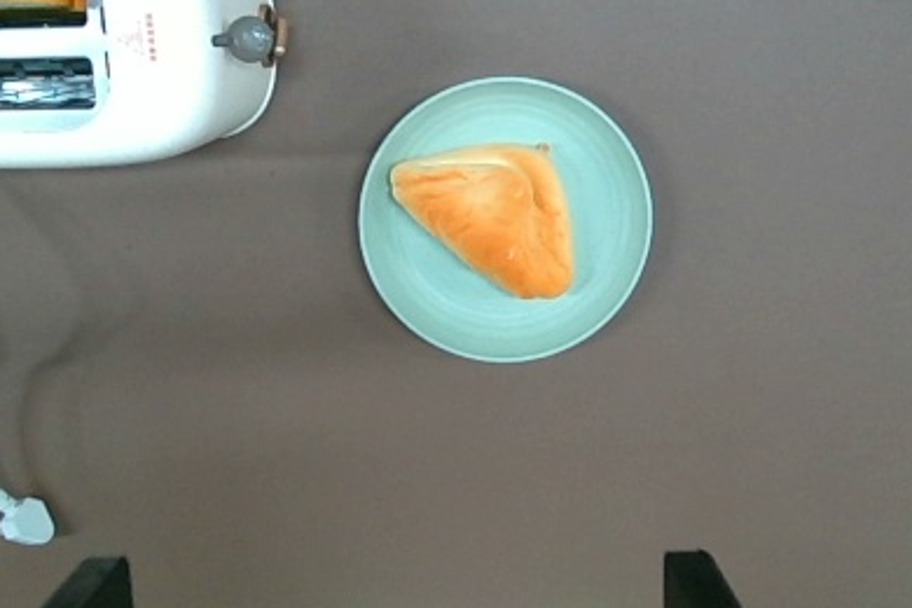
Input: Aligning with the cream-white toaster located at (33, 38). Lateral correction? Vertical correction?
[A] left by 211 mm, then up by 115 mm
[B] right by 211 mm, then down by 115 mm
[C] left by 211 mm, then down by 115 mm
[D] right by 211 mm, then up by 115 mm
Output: [A]
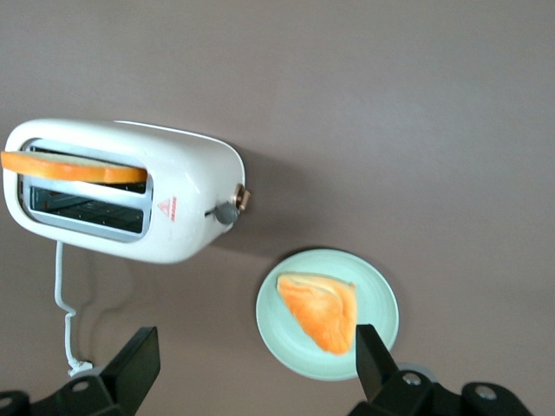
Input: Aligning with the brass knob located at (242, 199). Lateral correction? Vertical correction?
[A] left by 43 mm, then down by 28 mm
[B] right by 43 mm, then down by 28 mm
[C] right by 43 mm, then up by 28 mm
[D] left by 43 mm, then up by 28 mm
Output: [D]
